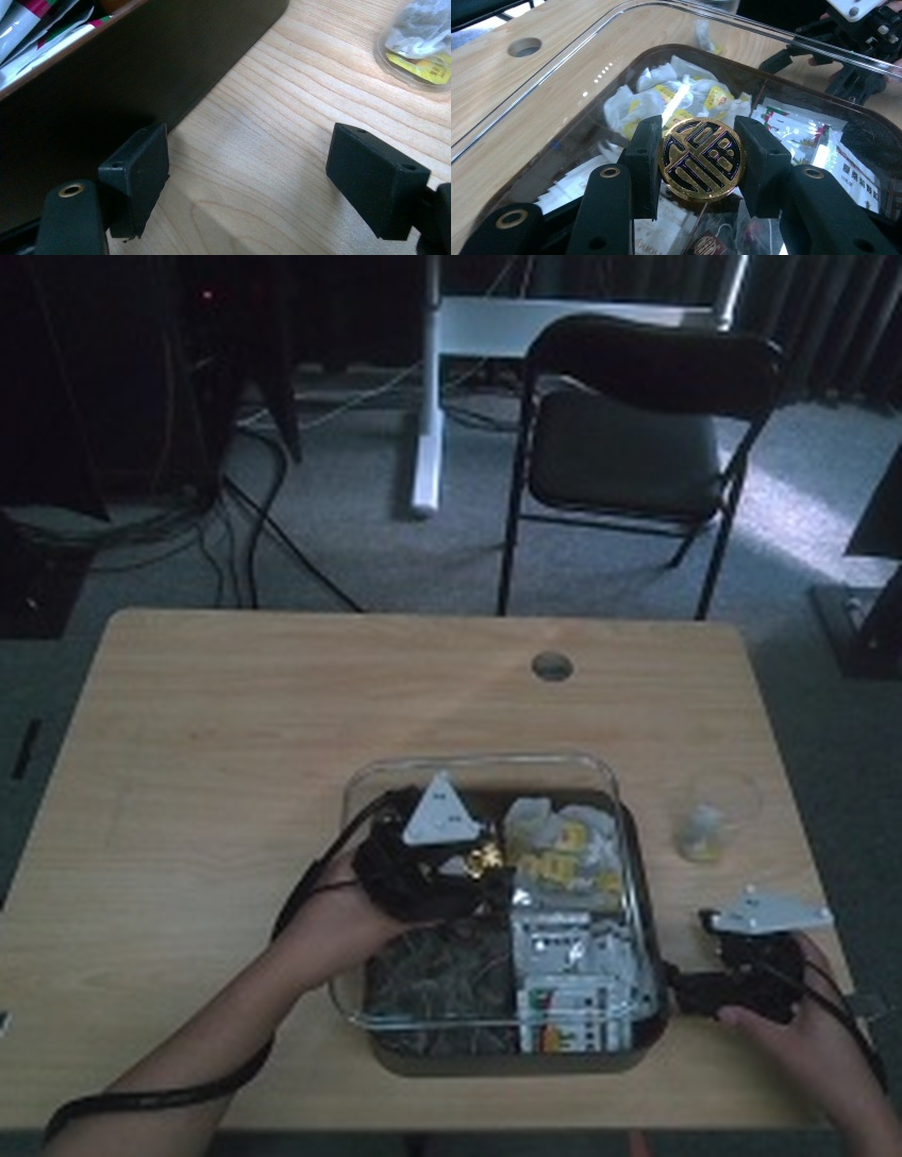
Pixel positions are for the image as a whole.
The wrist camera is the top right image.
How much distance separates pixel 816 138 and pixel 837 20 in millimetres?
129

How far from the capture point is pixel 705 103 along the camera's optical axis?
25.1 cm

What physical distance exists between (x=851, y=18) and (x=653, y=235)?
0.849 feet

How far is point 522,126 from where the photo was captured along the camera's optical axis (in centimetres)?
26.6

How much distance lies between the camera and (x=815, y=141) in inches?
8.20

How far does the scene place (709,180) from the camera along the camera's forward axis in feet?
0.290

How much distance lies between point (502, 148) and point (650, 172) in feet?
0.818

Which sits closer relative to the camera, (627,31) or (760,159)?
(760,159)

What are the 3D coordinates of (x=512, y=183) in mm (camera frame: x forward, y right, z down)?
(162, -116, 39)

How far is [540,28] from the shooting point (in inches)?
14.99

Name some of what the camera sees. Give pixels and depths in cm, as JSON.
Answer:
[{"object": "round gold-and-black packet", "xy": [701, 159], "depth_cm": 9.2}]

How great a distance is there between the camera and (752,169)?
8.4 cm

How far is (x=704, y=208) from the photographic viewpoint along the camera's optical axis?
0.549 feet

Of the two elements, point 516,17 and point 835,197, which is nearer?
point 835,197

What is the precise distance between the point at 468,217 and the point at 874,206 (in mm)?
340

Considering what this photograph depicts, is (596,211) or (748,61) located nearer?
(596,211)

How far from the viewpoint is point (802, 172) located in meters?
0.071

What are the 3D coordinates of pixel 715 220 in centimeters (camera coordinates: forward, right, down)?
(16.8, 2.8, 6.8)
